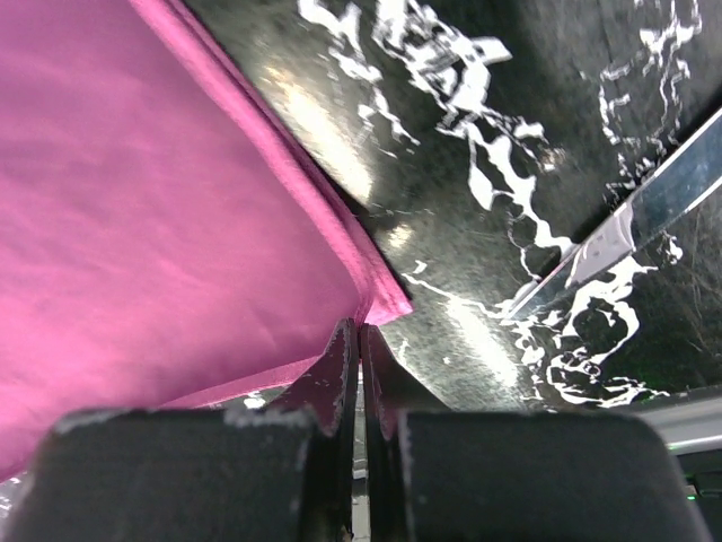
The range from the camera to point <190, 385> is 240 mm.
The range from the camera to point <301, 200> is 151 mm.
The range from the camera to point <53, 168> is 159 mm.
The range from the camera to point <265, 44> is 125 mm.
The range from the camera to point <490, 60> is 120 mm.
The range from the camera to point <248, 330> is 200 mm.
